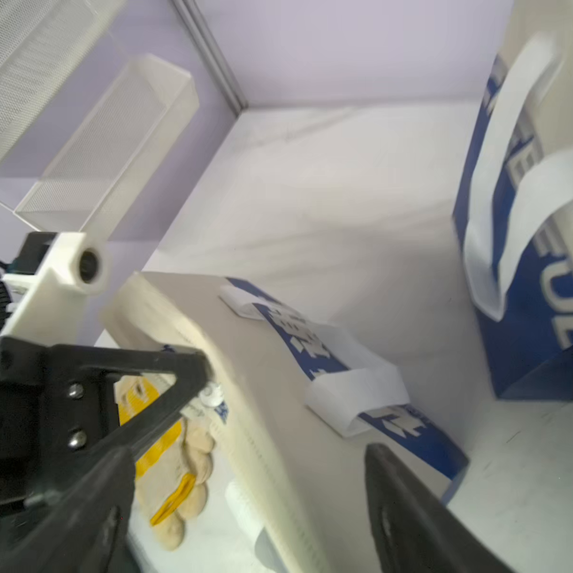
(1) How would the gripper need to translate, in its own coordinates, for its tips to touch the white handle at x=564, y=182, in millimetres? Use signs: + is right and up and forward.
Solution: 147, 59, 91
